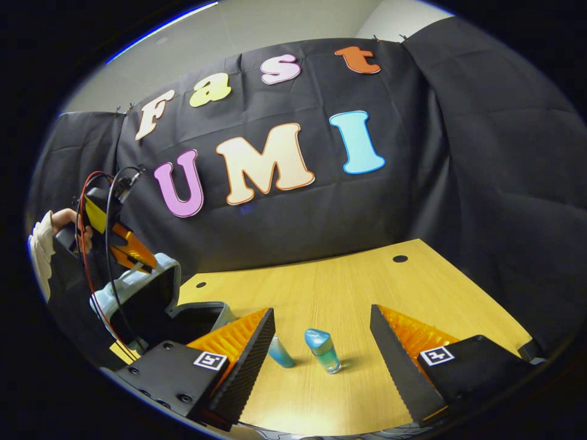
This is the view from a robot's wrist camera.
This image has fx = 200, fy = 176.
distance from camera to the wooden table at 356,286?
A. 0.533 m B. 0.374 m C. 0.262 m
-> A
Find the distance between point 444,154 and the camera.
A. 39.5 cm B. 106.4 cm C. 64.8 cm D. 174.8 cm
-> C
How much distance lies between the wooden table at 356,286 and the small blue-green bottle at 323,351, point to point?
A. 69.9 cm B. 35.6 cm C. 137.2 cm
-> B
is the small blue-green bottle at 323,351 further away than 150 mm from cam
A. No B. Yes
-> B
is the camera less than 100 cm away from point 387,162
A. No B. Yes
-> B
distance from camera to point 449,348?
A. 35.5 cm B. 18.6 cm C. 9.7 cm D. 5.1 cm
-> D
